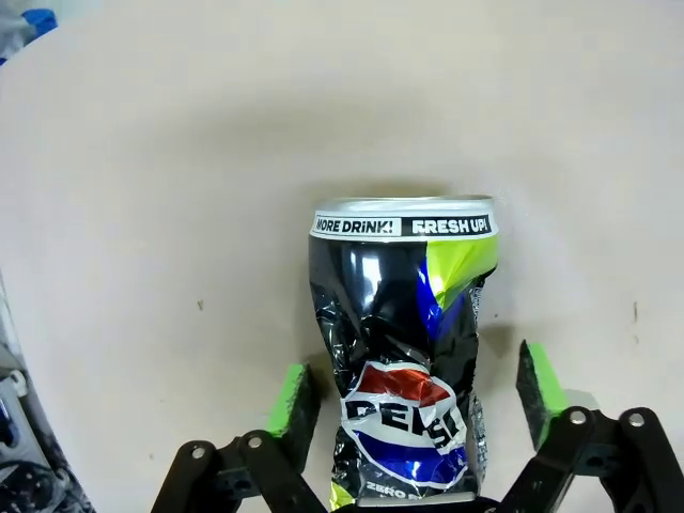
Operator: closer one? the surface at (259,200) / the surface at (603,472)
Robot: the surface at (603,472)
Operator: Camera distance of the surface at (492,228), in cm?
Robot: about 10.1 centimetres
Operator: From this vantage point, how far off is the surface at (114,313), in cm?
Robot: about 15.8 centimetres
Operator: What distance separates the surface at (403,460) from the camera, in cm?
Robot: about 10.9 centimetres
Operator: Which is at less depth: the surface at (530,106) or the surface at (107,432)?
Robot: the surface at (530,106)
